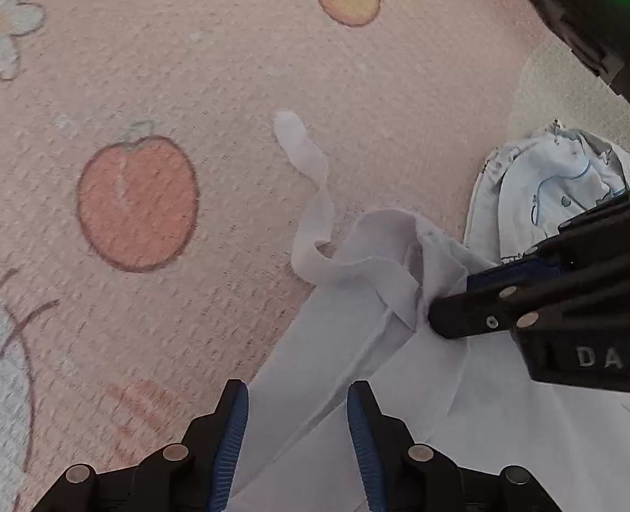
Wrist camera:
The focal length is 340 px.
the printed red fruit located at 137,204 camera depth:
13.6 cm.
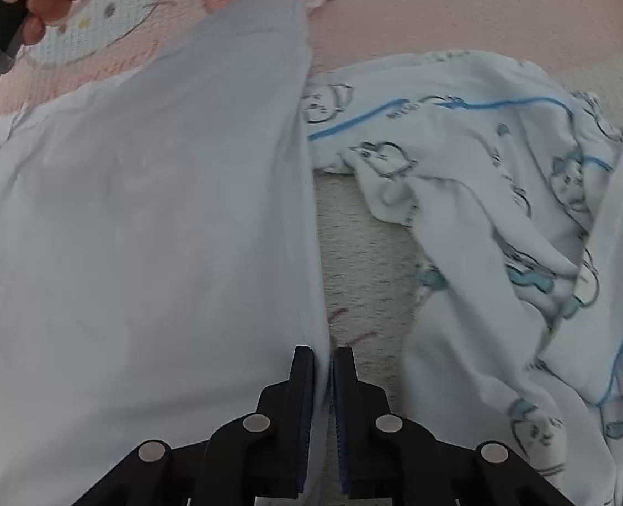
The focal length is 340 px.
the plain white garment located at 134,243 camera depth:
14.4 cm.
